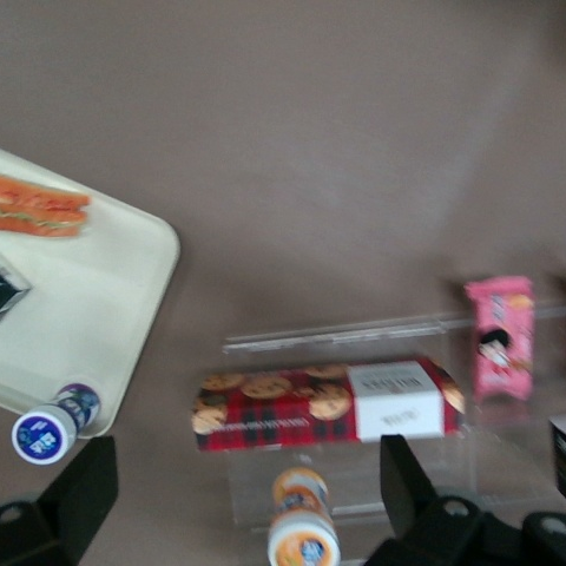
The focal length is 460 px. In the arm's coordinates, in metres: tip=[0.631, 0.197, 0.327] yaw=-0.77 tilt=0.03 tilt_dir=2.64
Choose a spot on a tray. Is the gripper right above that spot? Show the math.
Tray: pixel (80, 327)
Going straight down, the gripper lands at: (283, 289)
Gap right in the picture ≈ -0.225 m
Gap up in the picture ≈ -0.038 m
Picture right, in the arm's axes = (cos(yaw), sin(yaw)) = (cos(-0.77), sin(-0.77)) = (0.718, -0.696)
Picture up, in the arm's axes = (-sin(yaw), cos(yaw)) = (0.696, 0.718)
Move = gap right × picture right + gap up × picture up = -0.225 × (0.718, -0.696) + (-0.038) × (0.696, 0.718) = (-0.188, 0.129) m
Target = tip + move = (0.631, 0.197) + (-0.188, 0.129) = (0.443, 0.326) m
Length of the move = √((-0.188)² + 0.129²) = 0.228 m
Lined up (within 0.02 m)? 0.228 ≥ 0.02, so no
